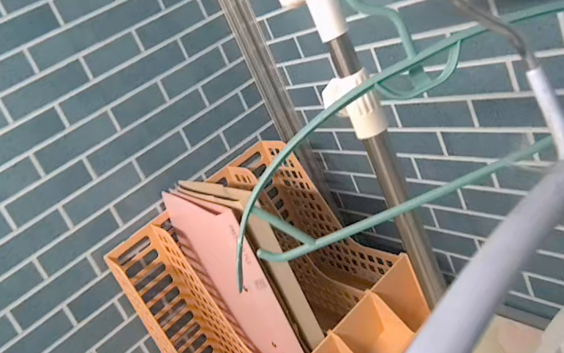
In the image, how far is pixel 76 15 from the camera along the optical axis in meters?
0.696

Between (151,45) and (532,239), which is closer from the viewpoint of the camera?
(532,239)

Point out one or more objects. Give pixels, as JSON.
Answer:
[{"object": "pale hanger", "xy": [428, 348]}]

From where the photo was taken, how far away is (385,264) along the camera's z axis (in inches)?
31.23

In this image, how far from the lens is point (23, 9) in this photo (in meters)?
0.656

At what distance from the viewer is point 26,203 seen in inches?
26.96

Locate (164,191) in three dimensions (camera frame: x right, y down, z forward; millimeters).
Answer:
(-189, 21, 780)

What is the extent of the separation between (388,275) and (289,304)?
0.163 m

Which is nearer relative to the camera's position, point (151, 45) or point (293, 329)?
point (293, 329)

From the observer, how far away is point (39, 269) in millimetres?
703

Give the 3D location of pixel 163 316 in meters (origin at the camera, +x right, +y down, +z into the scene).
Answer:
(-0.195, 0.211, 0.810)

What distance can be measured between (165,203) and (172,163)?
0.064 meters

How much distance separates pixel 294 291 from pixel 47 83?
44.0cm

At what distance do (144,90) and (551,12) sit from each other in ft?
1.827

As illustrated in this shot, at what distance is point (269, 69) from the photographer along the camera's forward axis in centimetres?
86.1

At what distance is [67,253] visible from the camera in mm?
723

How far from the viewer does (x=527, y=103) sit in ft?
1.765

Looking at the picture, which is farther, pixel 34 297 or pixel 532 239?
pixel 34 297
